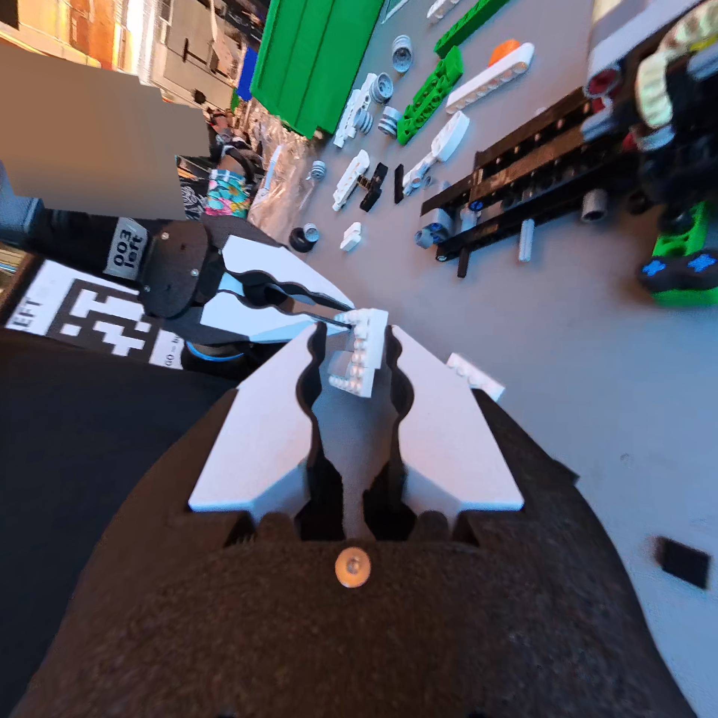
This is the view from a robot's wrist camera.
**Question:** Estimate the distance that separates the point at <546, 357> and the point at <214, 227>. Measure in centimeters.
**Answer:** 21.7

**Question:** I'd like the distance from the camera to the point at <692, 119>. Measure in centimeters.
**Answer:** 6.3

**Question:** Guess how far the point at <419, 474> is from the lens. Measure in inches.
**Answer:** 2.7

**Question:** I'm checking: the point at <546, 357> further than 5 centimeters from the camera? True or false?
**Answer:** True.

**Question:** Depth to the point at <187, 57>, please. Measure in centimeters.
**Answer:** 449.7

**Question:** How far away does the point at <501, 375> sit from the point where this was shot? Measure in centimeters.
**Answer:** 13.0

